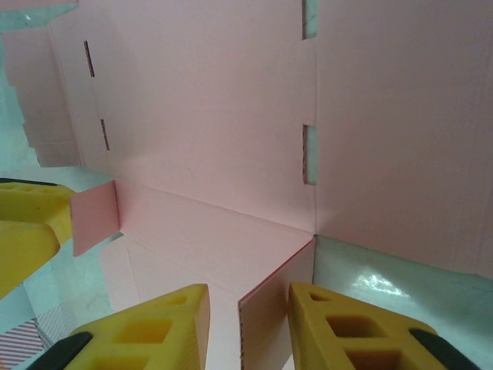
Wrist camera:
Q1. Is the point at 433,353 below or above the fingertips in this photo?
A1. below

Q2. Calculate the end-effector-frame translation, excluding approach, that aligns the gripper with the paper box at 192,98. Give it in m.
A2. 0.023 to the left / 0.049 up

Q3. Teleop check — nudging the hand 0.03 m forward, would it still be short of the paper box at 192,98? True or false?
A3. true

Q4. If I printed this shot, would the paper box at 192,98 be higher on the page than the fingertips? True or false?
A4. true

